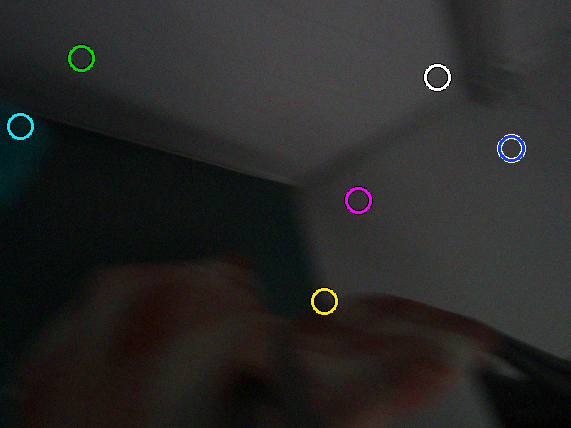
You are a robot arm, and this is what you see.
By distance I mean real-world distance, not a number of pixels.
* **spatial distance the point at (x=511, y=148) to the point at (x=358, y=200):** 36.5 cm.
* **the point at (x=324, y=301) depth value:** 79.0 cm.
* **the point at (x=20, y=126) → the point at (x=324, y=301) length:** 77.8 cm.
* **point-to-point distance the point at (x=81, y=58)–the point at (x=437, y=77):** 66.2 cm.
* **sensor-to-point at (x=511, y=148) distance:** 59.4 cm.
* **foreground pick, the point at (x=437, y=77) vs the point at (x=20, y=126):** The point at (x=20, y=126).
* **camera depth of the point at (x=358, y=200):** 77.7 cm.
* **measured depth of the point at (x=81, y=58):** 29.6 cm.
